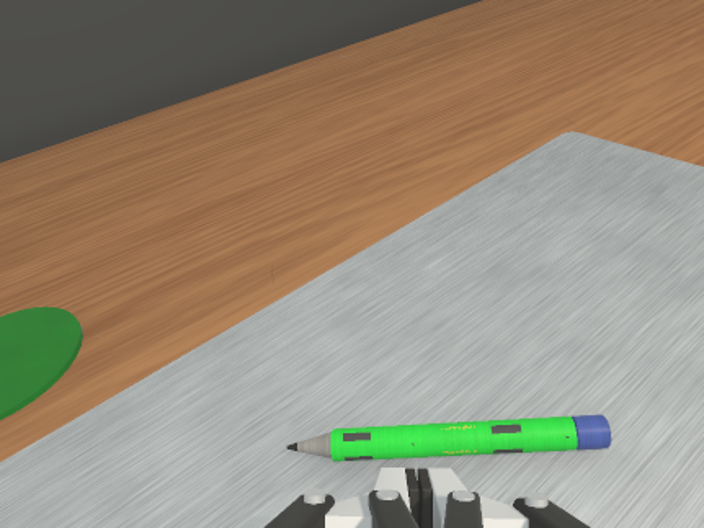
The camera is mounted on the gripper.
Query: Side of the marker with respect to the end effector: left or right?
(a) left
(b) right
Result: b
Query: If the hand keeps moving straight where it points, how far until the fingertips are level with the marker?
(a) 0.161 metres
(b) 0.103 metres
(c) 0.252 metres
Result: b
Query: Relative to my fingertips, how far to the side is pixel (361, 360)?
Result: Left by 0.020 metres
